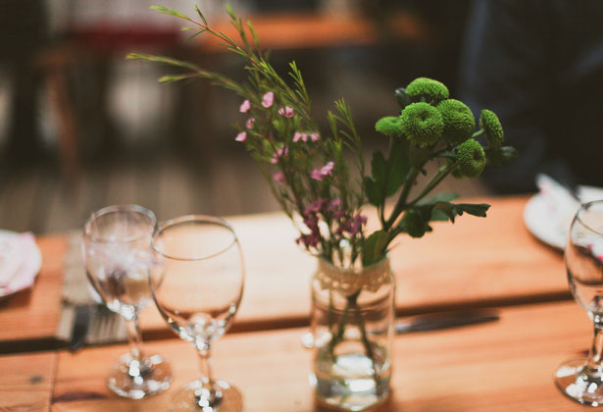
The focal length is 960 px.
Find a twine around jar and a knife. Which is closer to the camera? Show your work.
Twine around jar: pixel (353, 277), depth ≈ 81.3 cm
Knife: pixel (430, 322), depth ≈ 94.6 cm
Depths: 81.3 < 94.6
Closer to the camera: twine around jar
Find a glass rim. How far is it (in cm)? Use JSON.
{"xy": [192, 220], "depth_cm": 87.1}
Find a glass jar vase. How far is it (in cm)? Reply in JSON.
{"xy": [352, 334], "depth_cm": 85.0}
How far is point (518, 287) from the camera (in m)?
0.995
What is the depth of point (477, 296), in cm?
98.0
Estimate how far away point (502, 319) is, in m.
0.952
